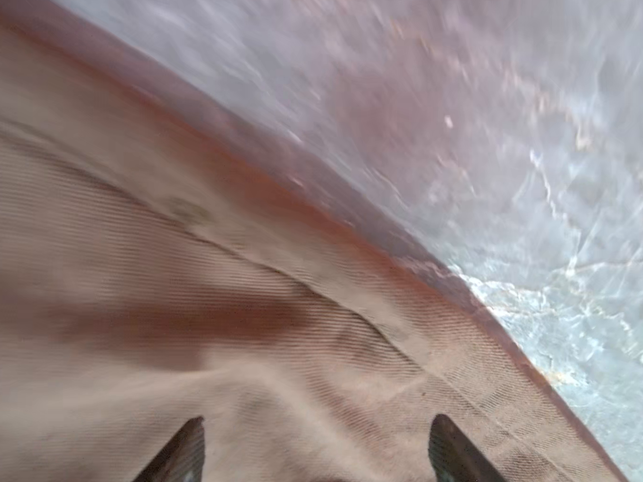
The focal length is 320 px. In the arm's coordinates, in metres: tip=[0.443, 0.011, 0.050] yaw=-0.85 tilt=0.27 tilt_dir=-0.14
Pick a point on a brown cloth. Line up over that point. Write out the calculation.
Brown cloth: pixel (104, 288)
Spot straight below the gripper: (296, 360)
Offset right in the picture ≈ -0.063 m
Offset up in the picture ≈ 0.036 m
Picture right, in the arm's axes = (cos(yaw), sin(yaw)) = (cos(-0.85), sin(-0.85)) = (0.660, -0.751)
Picture up, in the arm's axes = (-sin(yaw), cos(yaw)) = (0.751, 0.660)
Move = offset right * picture right + offset up * picture up = -0.063 * (0.660, -0.751) + 0.036 * (0.751, 0.660) = (-0.015, 0.071) m
Goal = tip + move = (0.443, 0.011) + (-0.015, 0.071) = (0.428, 0.082) m
Distance to move = sqrt((-0.015)^2 + 0.071^2) = 0.073 m
Lined up before the move (within 0.02 m)? 0.073 >= 0.02, so no
